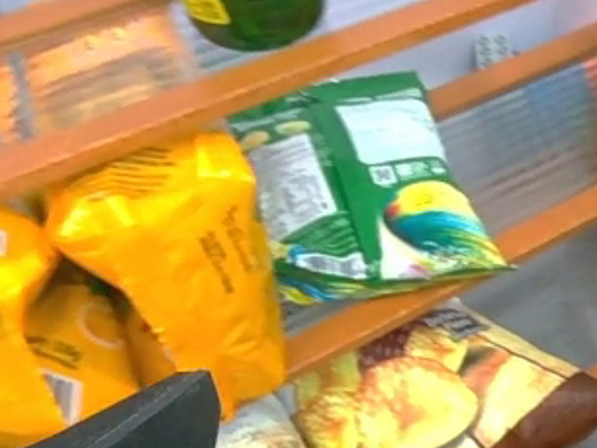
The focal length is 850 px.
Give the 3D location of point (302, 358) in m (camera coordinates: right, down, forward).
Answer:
(0.003, 0.067, 0.421)

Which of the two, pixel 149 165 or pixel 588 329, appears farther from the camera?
pixel 588 329

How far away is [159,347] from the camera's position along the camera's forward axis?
14.56 inches

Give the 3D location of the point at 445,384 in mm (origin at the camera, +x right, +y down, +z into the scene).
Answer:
(84, 92, 475)

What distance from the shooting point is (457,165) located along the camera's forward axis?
511mm

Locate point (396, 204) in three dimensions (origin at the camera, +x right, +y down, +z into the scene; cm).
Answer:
(5.3, -1.0, 45.1)

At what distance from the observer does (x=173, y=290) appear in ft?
1.11

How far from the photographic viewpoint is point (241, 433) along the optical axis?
1.482 feet

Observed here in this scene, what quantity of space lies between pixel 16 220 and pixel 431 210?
0.661 ft

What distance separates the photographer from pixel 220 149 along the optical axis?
1.196ft

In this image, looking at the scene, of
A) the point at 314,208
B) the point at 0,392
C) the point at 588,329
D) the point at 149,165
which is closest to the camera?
the point at 0,392

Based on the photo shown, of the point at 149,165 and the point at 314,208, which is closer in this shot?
the point at 149,165

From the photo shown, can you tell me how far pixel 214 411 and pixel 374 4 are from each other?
27.3 centimetres

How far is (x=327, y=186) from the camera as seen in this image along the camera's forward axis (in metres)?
0.46

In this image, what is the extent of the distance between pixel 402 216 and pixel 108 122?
160 millimetres

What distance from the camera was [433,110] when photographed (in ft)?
1.74

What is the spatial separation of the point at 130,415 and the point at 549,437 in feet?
1.28

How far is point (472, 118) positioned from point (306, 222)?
159 millimetres

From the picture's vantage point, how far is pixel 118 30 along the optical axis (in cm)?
40.1

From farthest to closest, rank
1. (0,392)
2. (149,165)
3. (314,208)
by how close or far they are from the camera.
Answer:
(314,208) > (149,165) > (0,392)

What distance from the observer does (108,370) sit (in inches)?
15.01

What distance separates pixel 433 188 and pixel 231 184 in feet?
0.48
